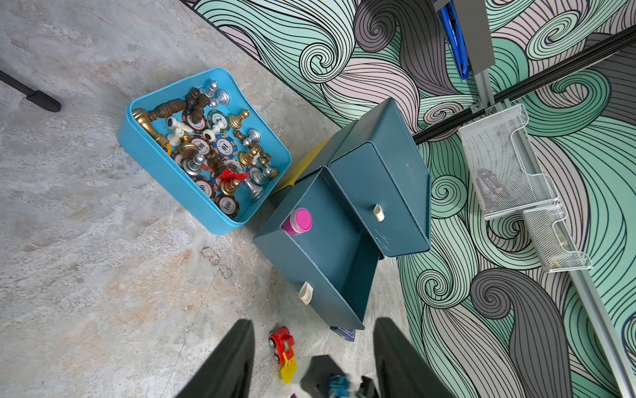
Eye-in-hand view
Compared with the jaws, the drawer at (361, 173) is off to the right.
